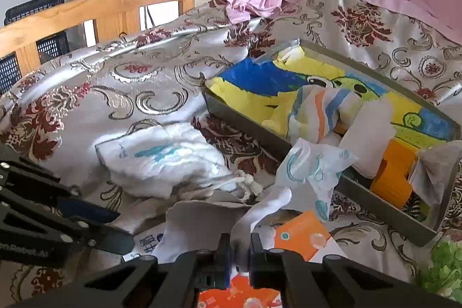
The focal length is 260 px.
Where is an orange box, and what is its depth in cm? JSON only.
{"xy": [302, 232], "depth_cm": 19.8}
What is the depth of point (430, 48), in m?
0.41
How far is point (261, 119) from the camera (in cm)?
36.4
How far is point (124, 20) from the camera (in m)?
0.48
